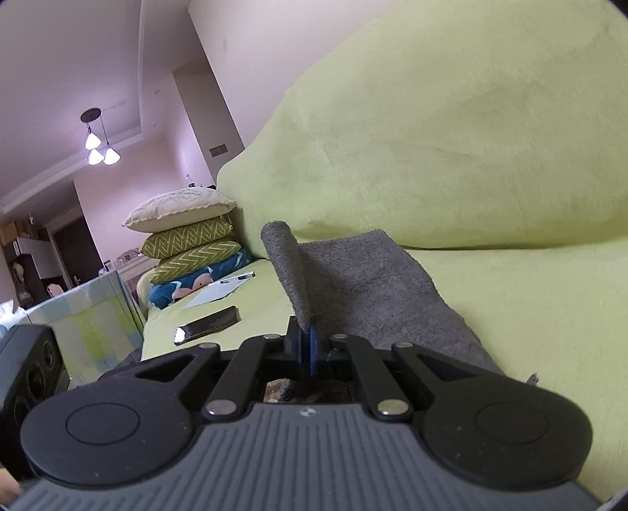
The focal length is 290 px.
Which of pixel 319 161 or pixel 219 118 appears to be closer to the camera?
pixel 319 161

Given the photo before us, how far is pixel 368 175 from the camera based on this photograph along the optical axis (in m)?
0.517

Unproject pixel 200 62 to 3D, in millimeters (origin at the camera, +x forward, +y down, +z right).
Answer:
(2253, -1799, -1006)

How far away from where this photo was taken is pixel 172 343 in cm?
57.8

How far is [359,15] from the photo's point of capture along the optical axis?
23.33 inches

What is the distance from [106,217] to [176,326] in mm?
3296

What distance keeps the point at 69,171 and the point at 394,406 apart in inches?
166.63

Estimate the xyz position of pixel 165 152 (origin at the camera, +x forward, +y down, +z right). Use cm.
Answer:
(339.3, -129.1, -185.3)

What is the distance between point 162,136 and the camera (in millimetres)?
3372

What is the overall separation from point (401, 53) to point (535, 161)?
23.7 cm

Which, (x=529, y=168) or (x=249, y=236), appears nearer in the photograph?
(x=529, y=168)

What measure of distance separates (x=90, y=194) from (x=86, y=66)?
6.206 feet

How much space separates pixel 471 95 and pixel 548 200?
15.4 centimetres

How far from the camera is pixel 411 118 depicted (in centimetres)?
37.5

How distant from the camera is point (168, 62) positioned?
2.048 metres

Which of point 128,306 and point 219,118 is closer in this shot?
point 128,306

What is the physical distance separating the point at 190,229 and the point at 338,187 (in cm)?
66.3

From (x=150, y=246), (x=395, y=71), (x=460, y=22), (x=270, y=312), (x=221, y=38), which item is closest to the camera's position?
(x=460, y=22)

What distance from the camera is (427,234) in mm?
450

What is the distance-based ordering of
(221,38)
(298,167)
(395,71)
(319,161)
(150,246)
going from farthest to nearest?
(221,38) > (150,246) > (298,167) > (319,161) > (395,71)

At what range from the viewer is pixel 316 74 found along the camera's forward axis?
0.541 metres

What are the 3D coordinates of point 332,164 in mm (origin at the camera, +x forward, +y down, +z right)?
(609, -184, 56)

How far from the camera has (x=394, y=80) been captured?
0.369 metres
